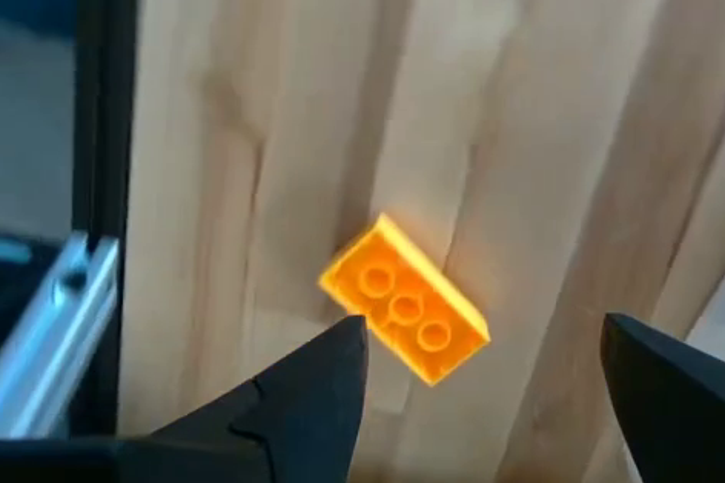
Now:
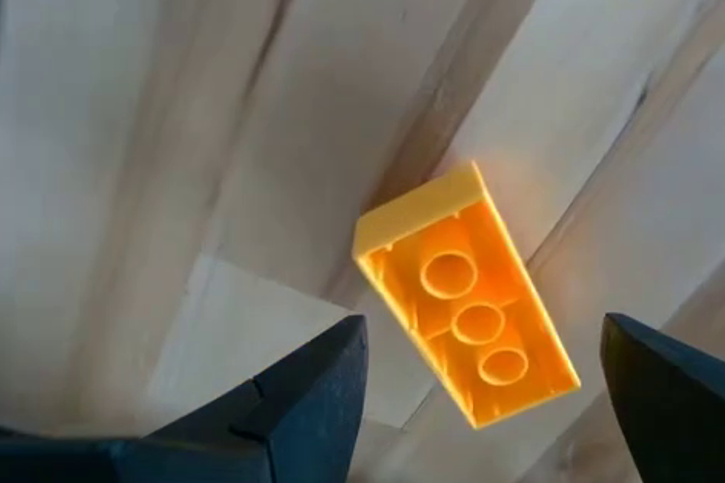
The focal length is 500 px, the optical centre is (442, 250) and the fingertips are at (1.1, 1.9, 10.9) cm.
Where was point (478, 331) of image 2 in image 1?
[408, 314]
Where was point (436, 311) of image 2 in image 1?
[381, 307]
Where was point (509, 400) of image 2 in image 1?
[447, 360]
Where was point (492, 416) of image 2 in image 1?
[440, 374]
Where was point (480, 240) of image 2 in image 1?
[390, 252]
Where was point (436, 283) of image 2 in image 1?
[370, 285]
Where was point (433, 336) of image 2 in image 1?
[385, 324]
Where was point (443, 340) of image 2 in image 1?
[392, 326]
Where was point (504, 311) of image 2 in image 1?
[420, 297]
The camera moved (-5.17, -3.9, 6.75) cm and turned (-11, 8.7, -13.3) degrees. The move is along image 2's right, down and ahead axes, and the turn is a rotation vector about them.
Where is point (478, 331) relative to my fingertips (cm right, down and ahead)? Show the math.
Match in image 1: (408, 314)
Lens distortion: small
With the camera's turn undone = (408, 314) rotated by (11, -8.7, 13.3) degrees = (328, 200)
Shift in x = 328 − 478 = -150 px
Pixels from centre = 328 − 442 = -114 px
Depth = (focal length × move right − pixels from centre × move ahead) ÷ shift = (500 × (-5.17) − (-114) × 6.75) ÷ (-150) = (-2585 − (-769.5)) ÷ (-150) = -1815.5 ÷ (-150) = 12.1 cm
Right of the camera = (x − centre x) × depth ÷ focal length = (478 − 442) × 12.1 ÷ 500 = 0.9 cm
Down from the camera = (y − centre y) × depth ÷ focal length = (331 − 250) × 12.1 ÷ 500 = 2.0 cm
Offset = (right, down, depth) − fingertips = (0.9, 2.0, 12.1) − (1.1, 1.9, 10.9) = (-0.2, 0.1, 1.2) cm
If I closed now, would that point be between the fingertips? maybe
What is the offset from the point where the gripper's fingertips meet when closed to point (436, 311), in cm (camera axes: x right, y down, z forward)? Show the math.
Match in image 1: (381, 307)
Lens distortion: small
With the camera's turn undone = (381, 307) rotated by (11, -8.7, 13.3) degrees = (302, 187)
Shift in x = 302 − 436 = -134 px
Pixels from centre = 302 − 442 = -140 px
Depth = (focal length × move right − pixels from centre × move ahead) ÷ shift = (500 × (-5.17) − (-140) × 6.75) ÷ (-134) = (-2585 − (-945)) ÷ (-134) = -1640 ÷ (-134) = 12.2 cm
Right of the camera = (x − centre x) × depth ÷ focal length = (436 − 442) × 12.2 ÷ 500 = -0.1 cm
Down from the camera = (y − centre y) × depth ÷ focal length = (311 − 250) × 12.2 ÷ 500 = 1.5 cm
Offset = (right, down, depth) − fingertips = (-0.1, 1.5, 12.2) − (1.1, 1.9, 10.9) = (-1.2, -0.4, 1.3) cm
If I closed now, would that point be between the fingertips? maybe
